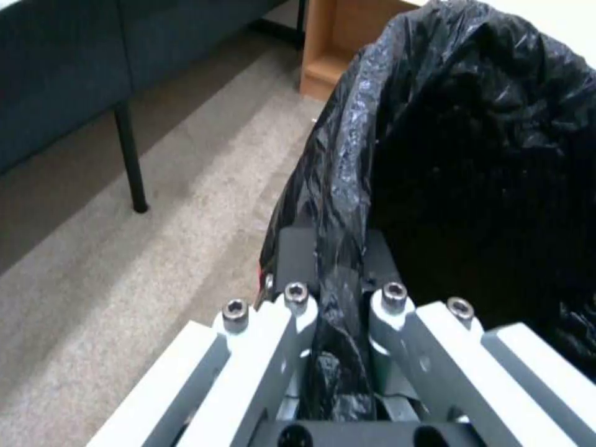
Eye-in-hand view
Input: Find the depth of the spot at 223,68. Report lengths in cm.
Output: 107.9
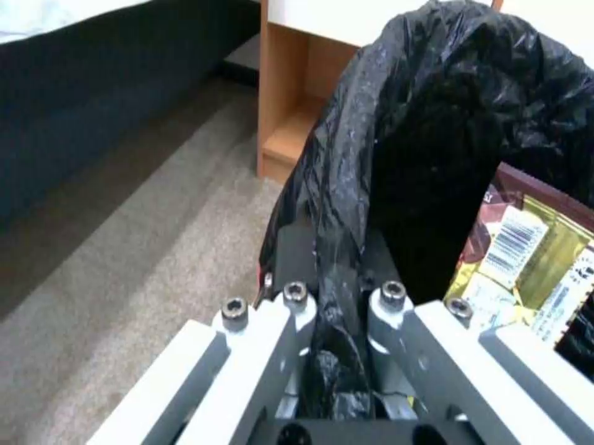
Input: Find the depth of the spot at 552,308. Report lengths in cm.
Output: 19.1
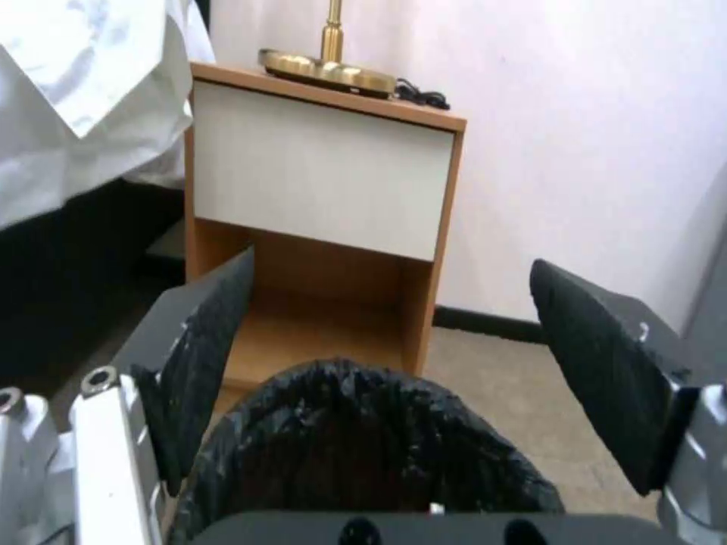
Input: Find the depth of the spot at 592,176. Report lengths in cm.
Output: 91.8
